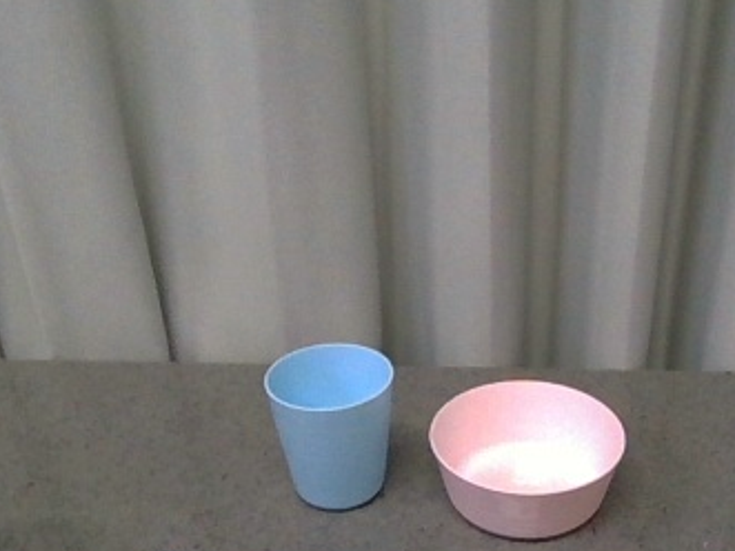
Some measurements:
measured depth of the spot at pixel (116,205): 68 cm
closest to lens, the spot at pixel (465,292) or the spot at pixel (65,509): the spot at pixel (65,509)
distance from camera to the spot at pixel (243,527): 54 cm
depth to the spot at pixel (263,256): 68 cm
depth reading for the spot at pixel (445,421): 56 cm
